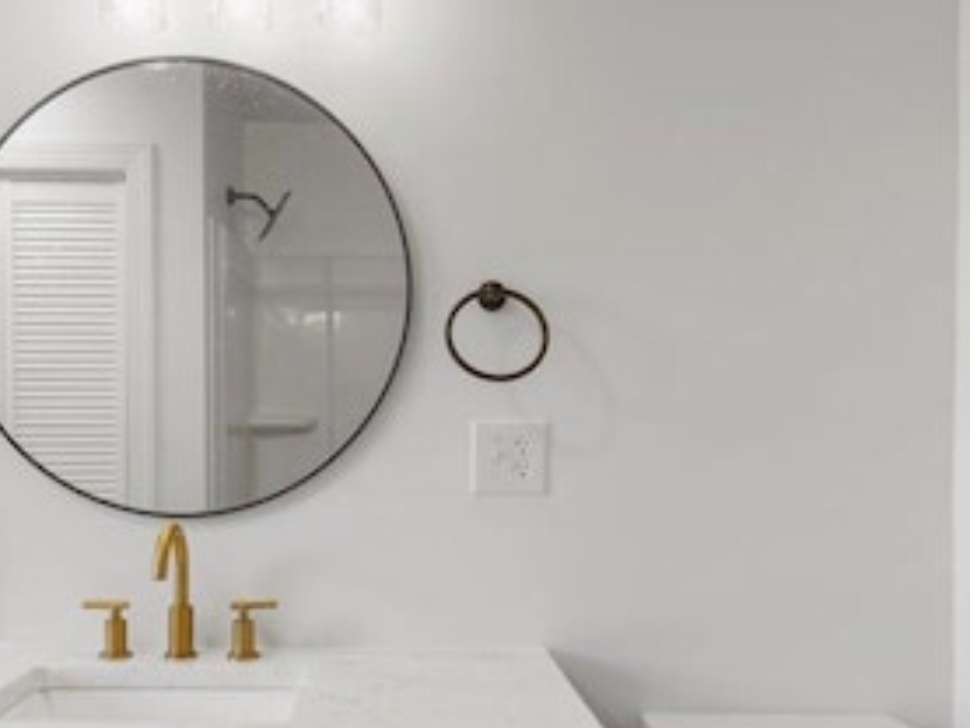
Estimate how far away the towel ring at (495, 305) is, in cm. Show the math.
Endpoints: (441, 332), (552, 332)
True size ≈ 18.2 cm
Size in pixels = 552 - 441 = 111 px
Focal length ≈ 1110 px
Depth = focal length · true size / size in pixels = 1110 · 18.2 / 111 = 182.0 cm
